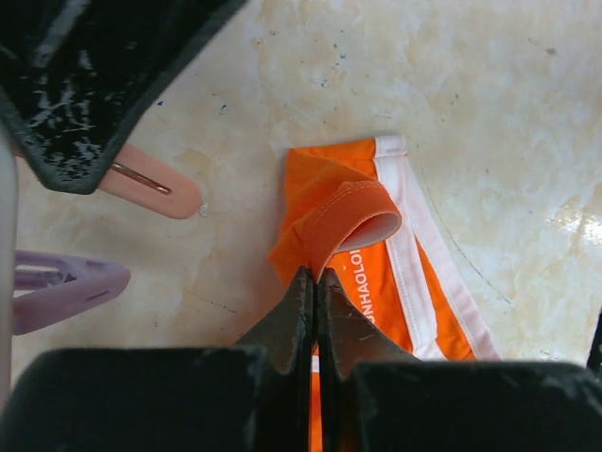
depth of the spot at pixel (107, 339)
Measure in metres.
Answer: 0.223
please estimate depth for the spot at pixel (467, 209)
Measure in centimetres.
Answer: 25.0
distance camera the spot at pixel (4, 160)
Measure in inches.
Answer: 3.6
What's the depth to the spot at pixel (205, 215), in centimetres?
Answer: 23.1
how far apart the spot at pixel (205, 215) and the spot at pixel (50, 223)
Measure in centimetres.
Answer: 8.1
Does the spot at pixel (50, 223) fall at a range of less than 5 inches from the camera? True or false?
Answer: False.
